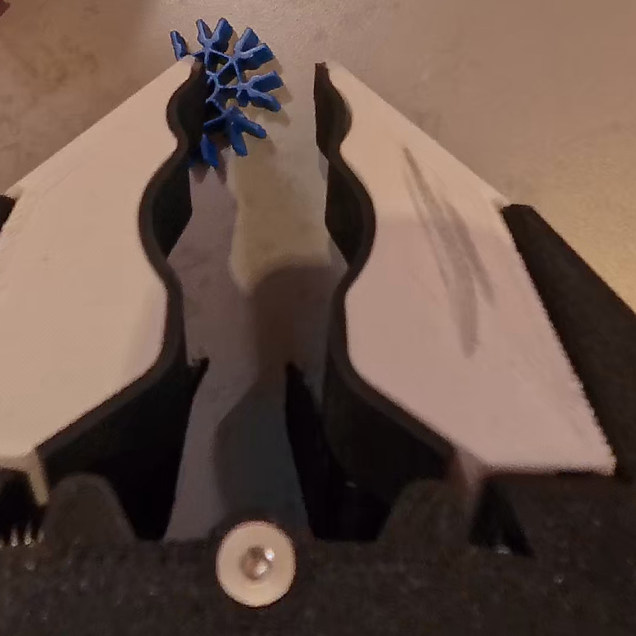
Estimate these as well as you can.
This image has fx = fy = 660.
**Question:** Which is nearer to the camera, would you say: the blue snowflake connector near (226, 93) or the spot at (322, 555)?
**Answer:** The spot at (322, 555)

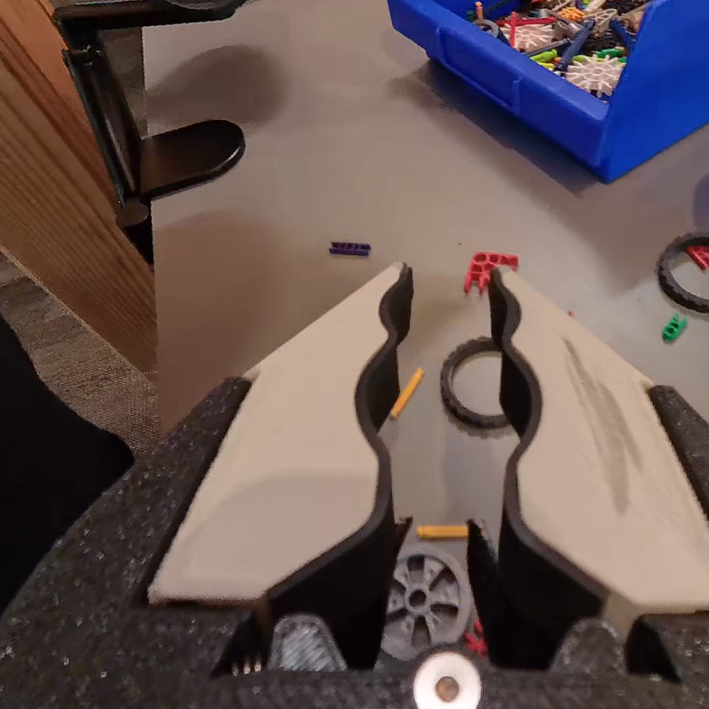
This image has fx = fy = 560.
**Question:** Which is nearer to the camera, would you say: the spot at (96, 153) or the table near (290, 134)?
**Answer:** The table near (290, 134)

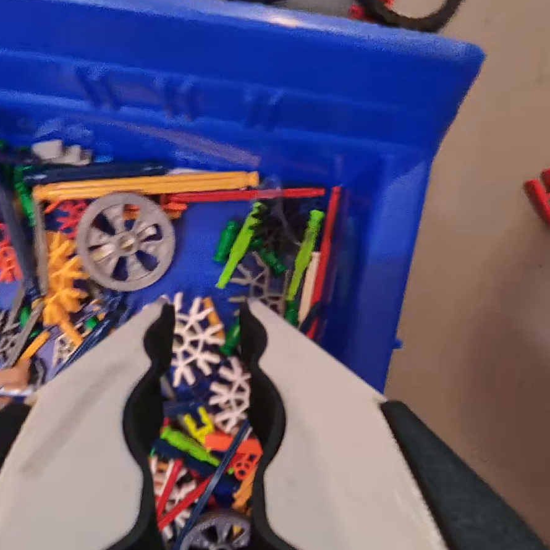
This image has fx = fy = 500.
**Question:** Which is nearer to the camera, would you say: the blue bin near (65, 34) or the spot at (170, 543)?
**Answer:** The blue bin near (65, 34)

